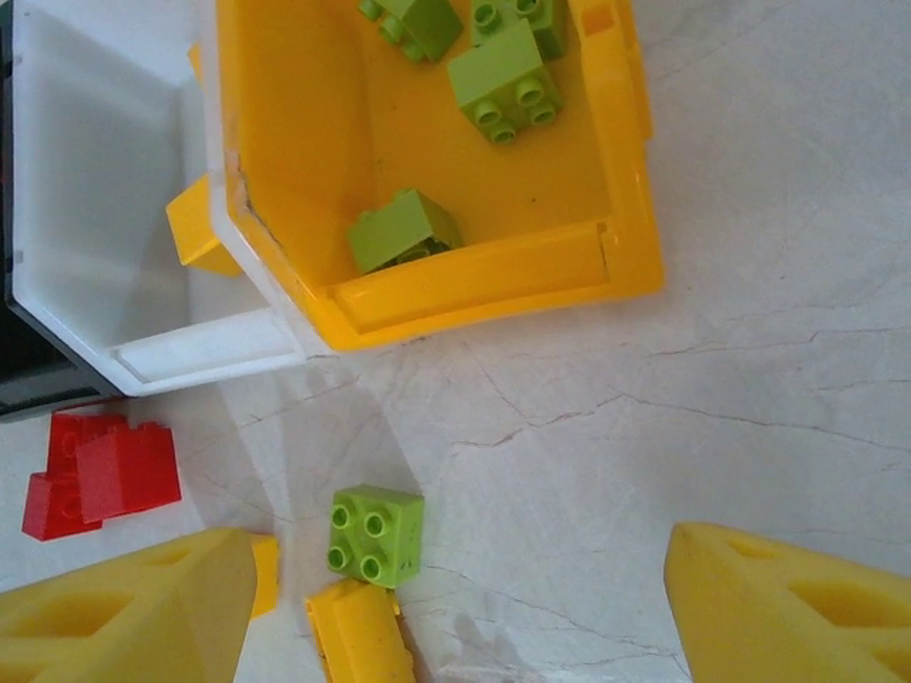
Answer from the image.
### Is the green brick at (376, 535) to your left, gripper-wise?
yes

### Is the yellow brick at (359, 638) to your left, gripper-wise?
yes

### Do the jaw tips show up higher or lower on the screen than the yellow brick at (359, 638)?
higher

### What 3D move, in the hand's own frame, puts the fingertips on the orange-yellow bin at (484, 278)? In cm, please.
0.9 cm to the right, 1.3 cm up and 10.1 cm forward

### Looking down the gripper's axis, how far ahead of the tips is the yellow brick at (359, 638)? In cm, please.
approx. 6.7 cm

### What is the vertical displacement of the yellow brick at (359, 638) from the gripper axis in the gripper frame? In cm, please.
11.5 cm down

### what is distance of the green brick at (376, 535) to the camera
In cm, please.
approx. 20.6 cm

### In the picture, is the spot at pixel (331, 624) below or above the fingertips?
below

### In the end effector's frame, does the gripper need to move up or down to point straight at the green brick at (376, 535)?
down

